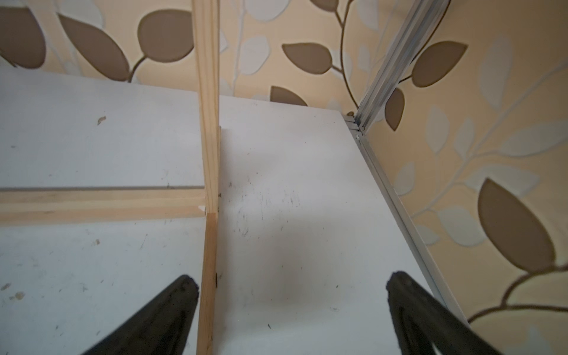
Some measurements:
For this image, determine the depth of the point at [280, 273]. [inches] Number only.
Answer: 8.9
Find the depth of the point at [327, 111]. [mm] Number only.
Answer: 454
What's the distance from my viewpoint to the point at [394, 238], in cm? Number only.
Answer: 29.7
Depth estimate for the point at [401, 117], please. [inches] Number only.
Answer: 16.1
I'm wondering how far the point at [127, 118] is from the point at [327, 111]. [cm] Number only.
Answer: 37.7
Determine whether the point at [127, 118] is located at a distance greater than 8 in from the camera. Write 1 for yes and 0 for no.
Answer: 1
